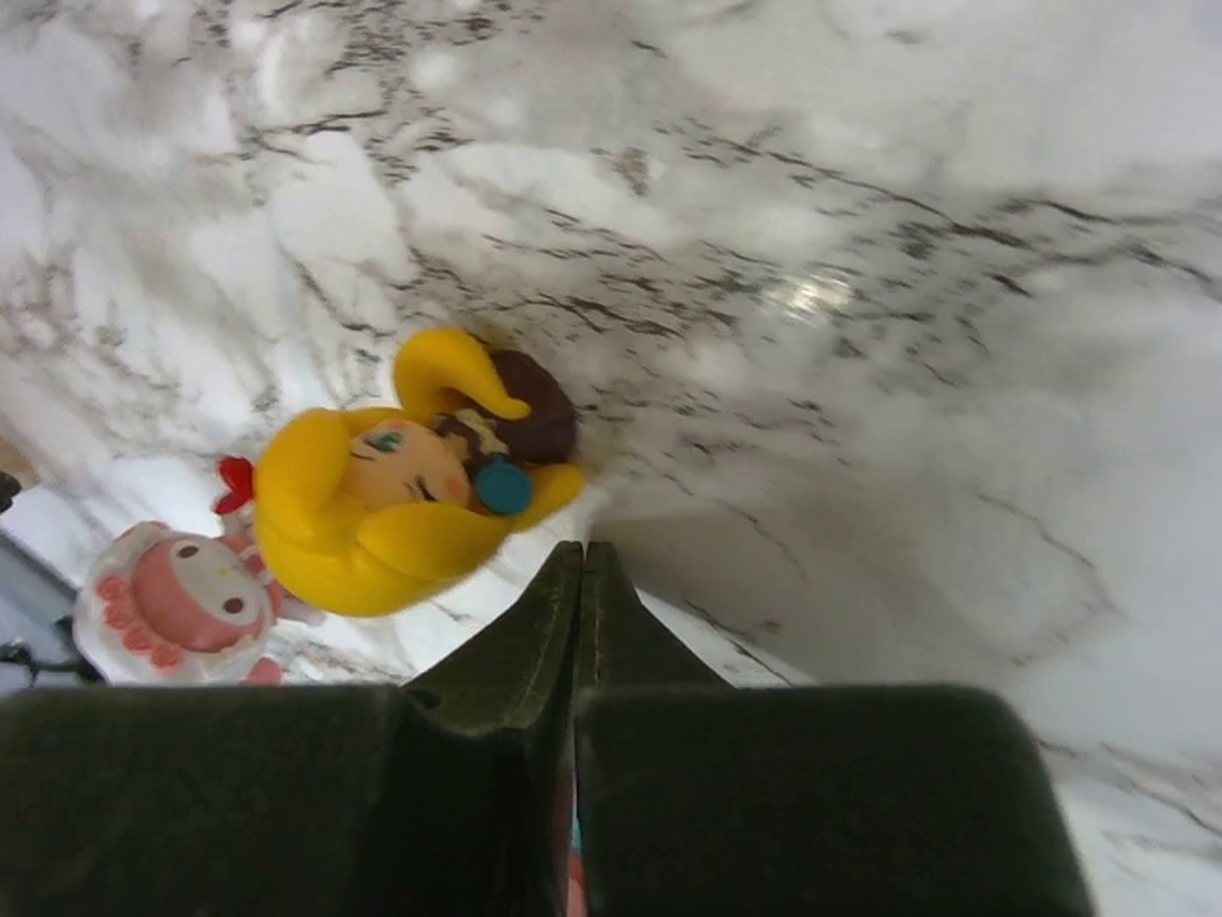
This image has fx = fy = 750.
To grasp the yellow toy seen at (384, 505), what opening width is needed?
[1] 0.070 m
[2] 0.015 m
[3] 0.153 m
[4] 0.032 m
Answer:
[4] 0.032 m
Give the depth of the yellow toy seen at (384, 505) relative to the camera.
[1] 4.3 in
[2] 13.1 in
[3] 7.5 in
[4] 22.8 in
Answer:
[1] 4.3 in
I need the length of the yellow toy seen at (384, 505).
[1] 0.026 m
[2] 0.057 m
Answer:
[2] 0.057 m
